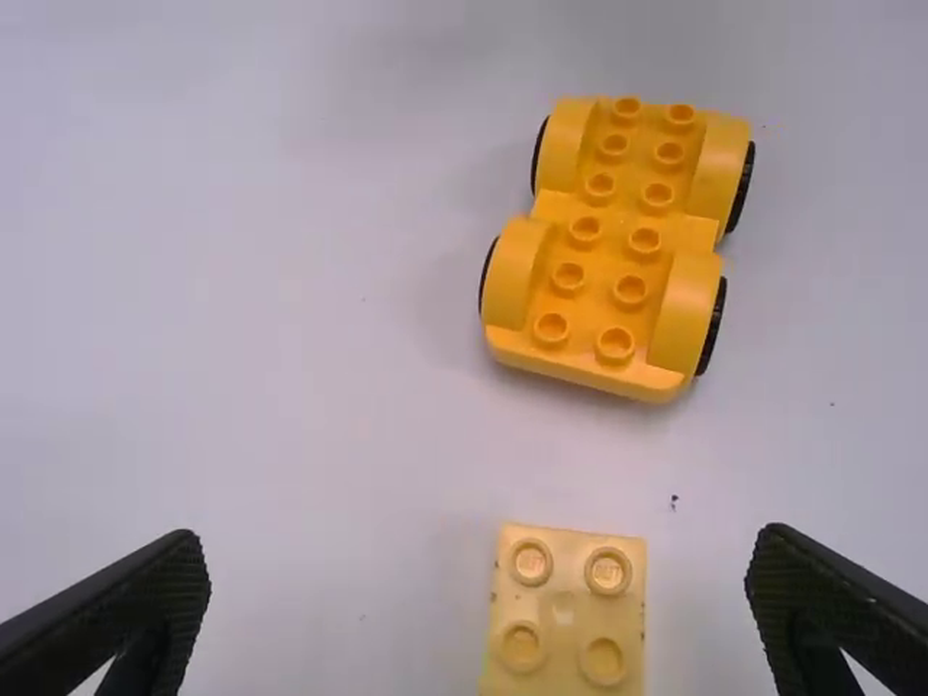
Question: Please report the left/right offset of the yellow block at pixel [569, 587] from the gripper.
Answer: right by 1.9 cm

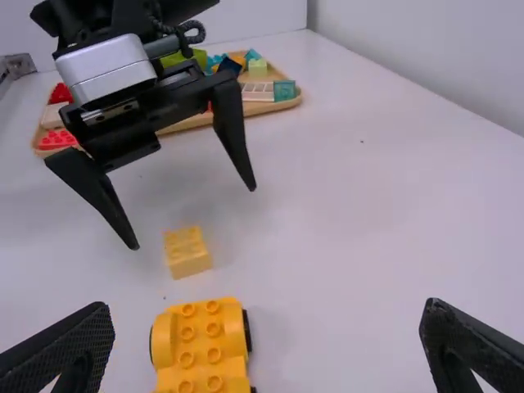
Question: Please report the left/right offset of the lighter yellow block at pixel [188, 258] from the gripper.
Answer: left by 5.8 cm

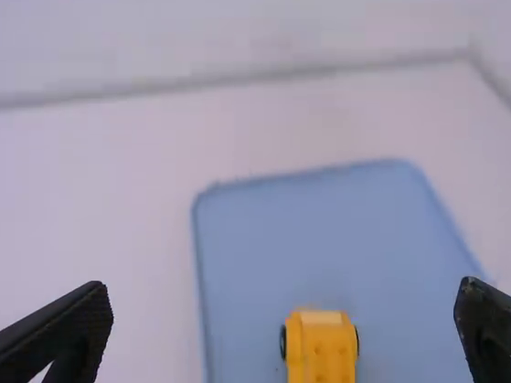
Question: Please report the left/right offset of the yellow car at pixel [319, 341] from the gripper.
Answer: right by 2.8 cm

